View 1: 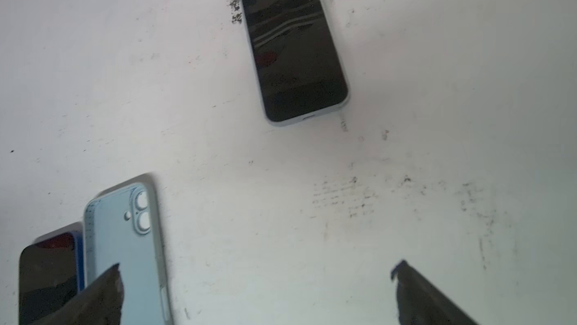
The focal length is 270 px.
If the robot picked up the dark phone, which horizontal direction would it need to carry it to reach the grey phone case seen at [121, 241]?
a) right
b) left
b)
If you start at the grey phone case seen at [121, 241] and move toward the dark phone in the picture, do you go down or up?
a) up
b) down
a)
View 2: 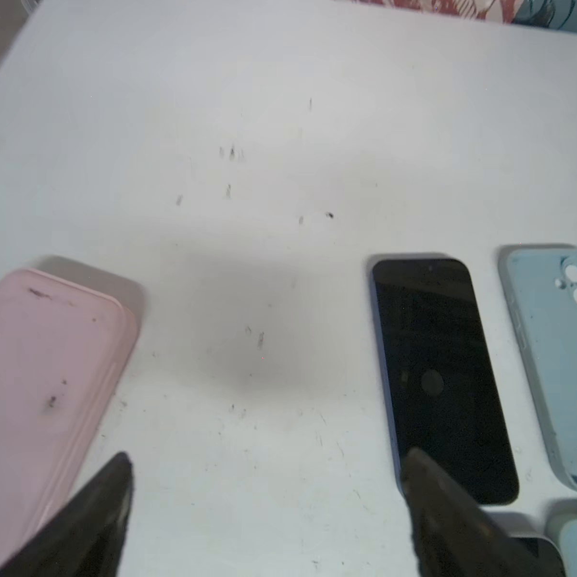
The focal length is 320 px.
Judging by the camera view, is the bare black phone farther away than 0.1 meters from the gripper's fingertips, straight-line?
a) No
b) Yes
b)
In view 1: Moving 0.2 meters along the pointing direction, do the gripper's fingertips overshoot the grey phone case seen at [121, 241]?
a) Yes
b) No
a)
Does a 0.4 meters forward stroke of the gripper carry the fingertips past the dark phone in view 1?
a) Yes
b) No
a)
